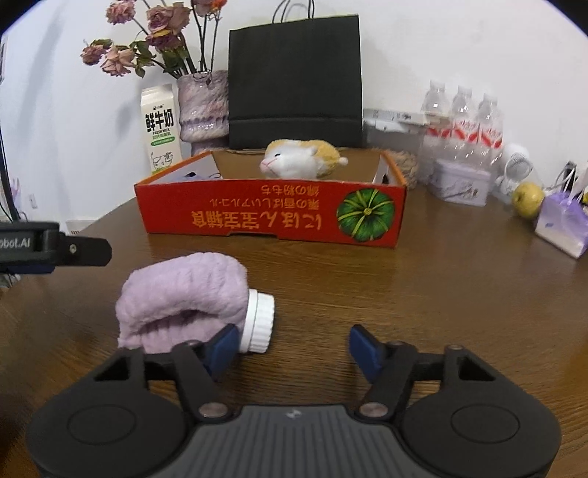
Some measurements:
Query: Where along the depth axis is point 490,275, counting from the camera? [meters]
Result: I'd say 0.23 m.
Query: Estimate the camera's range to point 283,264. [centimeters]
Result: About 26 cm.
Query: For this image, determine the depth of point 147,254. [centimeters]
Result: It's about 29 cm away.
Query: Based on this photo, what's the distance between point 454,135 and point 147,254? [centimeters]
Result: 56 cm or so.
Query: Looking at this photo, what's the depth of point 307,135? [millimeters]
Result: Looks like 445 mm.
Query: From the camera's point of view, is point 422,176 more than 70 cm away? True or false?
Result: False.
